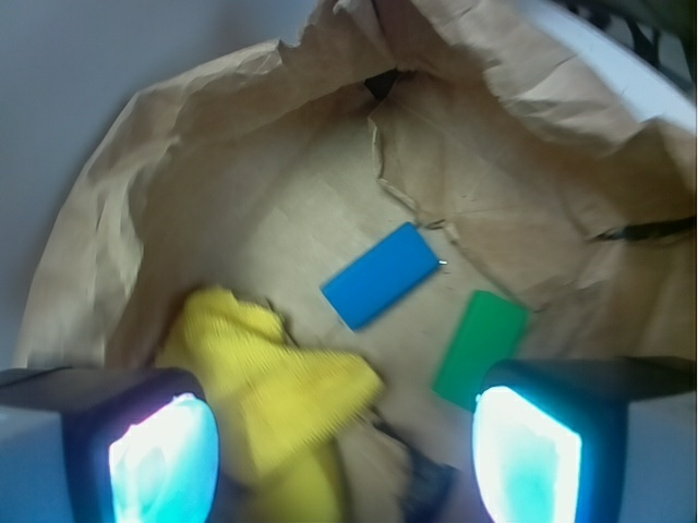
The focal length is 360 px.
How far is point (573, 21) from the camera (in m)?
0.221
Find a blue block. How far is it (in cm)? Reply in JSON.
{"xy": [380, 275], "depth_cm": 19.2}
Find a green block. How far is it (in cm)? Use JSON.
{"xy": [480, 347], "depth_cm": 18.4}
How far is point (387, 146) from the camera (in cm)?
20.4
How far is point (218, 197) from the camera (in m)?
0.200
